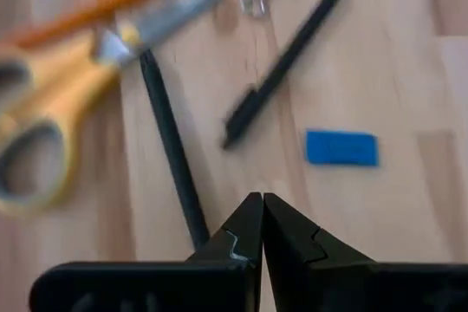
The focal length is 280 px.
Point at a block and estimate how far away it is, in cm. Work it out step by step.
Position in the image: (342, 148)
Endpoints: (340, 163), (342, 130)
Apparent span = √((342 − 340)² + (163 − 130)²) = 33 px
Actual span ≈ 2.1 cm
Distance from the camera = focal length × actual span ÷ apparent span = 280 × 2.1 ÷ 33 = 17.8 cm
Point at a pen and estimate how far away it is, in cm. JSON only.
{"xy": [171, 156], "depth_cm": 14.9}
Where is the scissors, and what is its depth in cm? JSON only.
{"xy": [33, 130], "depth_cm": 13.8}
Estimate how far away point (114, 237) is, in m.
0.141
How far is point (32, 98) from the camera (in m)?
0.140
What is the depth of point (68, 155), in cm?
13.9
